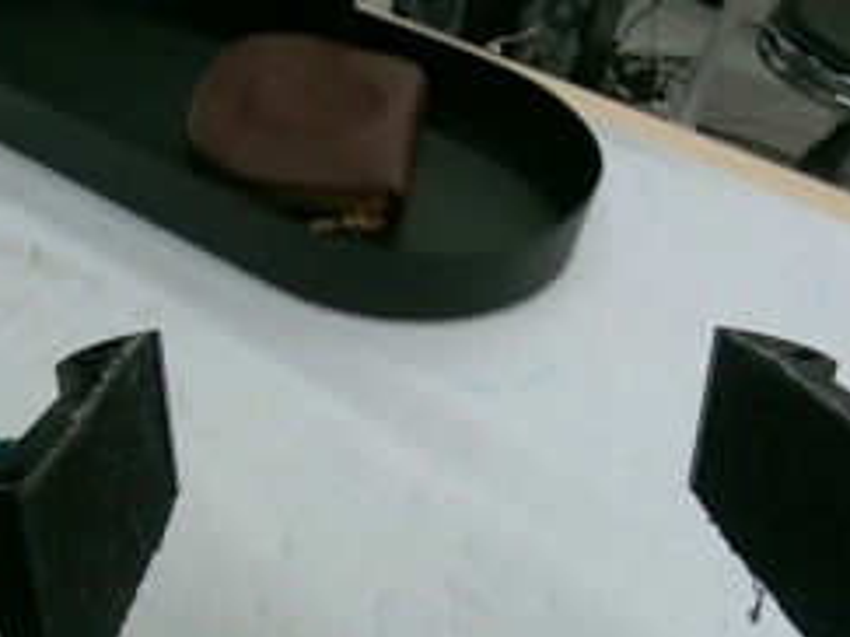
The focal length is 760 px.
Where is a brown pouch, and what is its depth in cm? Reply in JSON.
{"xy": [309, 103], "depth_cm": 28.5}
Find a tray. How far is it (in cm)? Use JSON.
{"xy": [68, 78], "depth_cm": 33.6}
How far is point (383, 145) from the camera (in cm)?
27.2
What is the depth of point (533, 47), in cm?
155.3
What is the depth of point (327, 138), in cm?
27.0
